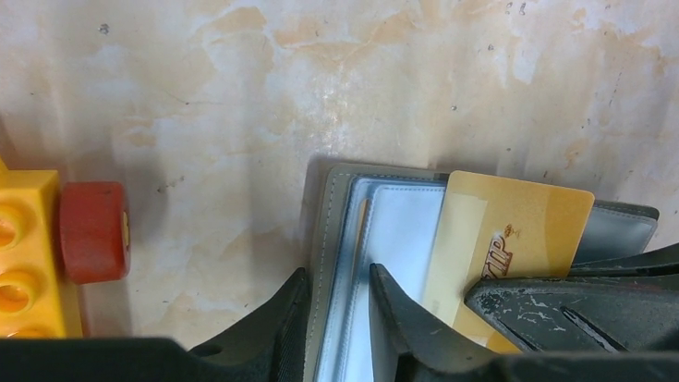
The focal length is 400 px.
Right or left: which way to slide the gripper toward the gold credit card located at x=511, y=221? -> right
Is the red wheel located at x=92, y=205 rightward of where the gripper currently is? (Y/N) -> N
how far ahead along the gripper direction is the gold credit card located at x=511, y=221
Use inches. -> 0.7 inches
